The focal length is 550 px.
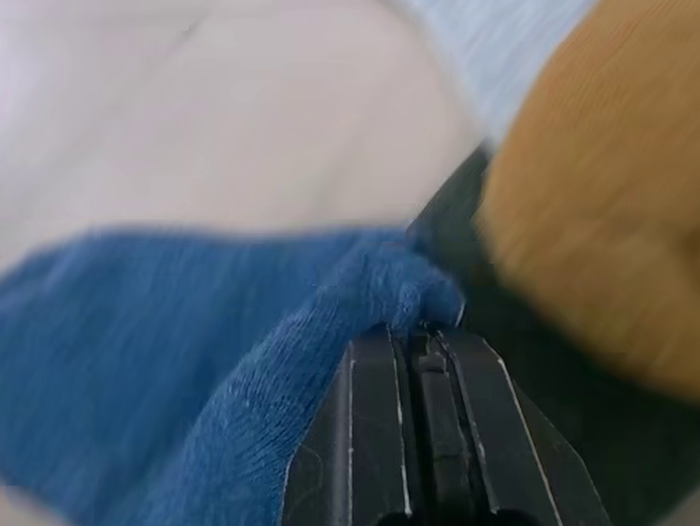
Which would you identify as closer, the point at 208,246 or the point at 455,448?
the point at 455,448

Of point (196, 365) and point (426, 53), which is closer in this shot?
point (196, 365)

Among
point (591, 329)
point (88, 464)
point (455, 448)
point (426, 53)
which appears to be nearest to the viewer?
point (455, 448)

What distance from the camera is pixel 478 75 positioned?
153mm

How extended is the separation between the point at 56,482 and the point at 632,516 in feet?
0.377

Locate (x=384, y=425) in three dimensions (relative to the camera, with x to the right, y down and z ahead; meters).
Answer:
(0.004, 0.019, 0.064)

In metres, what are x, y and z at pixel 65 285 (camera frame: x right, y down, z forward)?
(-0.073, 0.006, 0.140)

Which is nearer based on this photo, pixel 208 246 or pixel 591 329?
pixel 591 329

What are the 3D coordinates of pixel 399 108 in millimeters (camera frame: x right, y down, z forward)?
(15, -45, 161)

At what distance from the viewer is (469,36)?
163 millimetres

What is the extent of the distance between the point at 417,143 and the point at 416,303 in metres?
0.072

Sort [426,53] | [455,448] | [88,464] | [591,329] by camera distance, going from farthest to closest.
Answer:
[426,53] → [88,464] → [591,329] → [455,448]

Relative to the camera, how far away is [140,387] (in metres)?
0.119

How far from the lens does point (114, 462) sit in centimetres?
11.3

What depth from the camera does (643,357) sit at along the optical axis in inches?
3.13

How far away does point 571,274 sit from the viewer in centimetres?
8.6

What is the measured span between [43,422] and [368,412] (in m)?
0.097

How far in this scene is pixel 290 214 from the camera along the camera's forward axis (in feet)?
0.505

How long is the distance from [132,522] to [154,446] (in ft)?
0.049

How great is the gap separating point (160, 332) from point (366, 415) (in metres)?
0.075

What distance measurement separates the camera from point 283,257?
0.122 meters

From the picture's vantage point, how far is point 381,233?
11.9 cm

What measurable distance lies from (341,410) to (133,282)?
87mm
